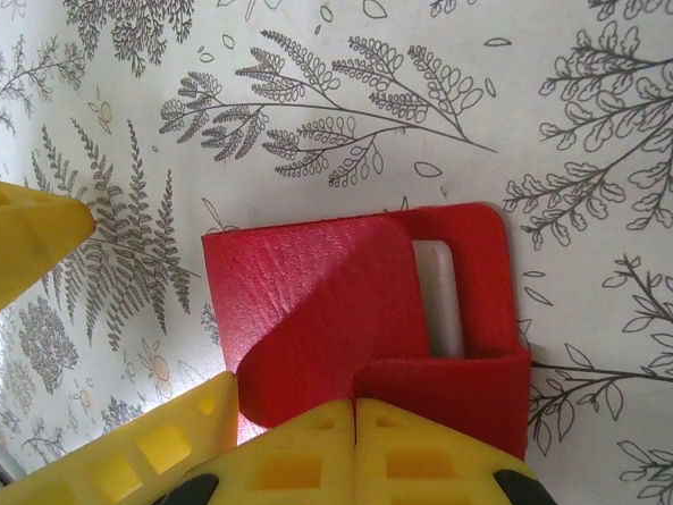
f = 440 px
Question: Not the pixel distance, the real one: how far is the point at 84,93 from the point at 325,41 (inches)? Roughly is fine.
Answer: It's about 5 in.

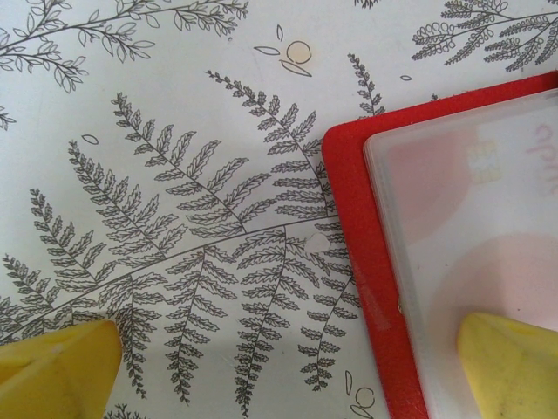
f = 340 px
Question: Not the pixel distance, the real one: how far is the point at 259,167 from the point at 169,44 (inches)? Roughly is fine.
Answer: It's about 2 in.

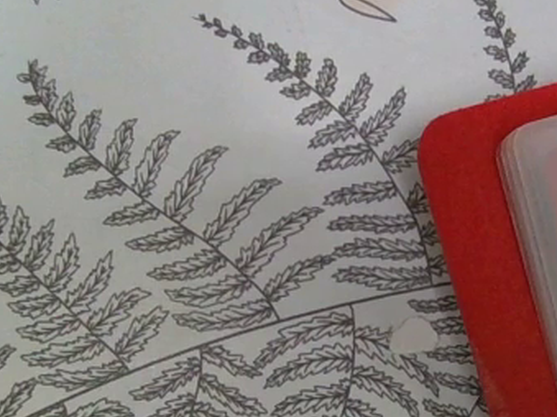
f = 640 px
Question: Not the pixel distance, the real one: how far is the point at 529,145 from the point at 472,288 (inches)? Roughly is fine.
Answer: It's about 1 in.

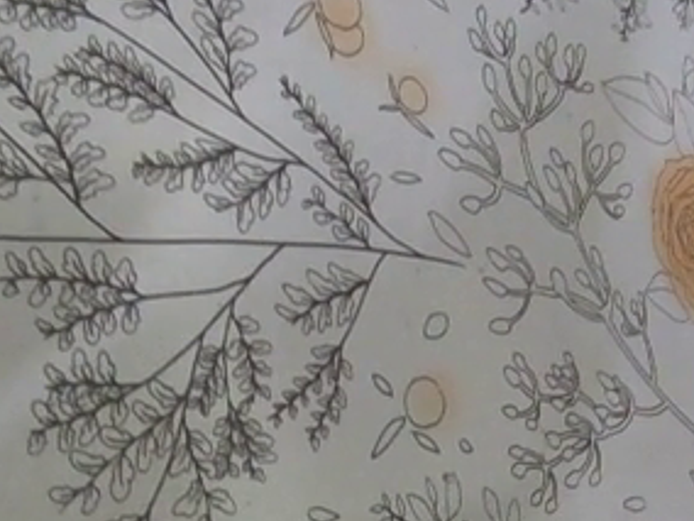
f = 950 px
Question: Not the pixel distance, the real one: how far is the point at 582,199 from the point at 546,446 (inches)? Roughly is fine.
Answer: It's about 2 in.

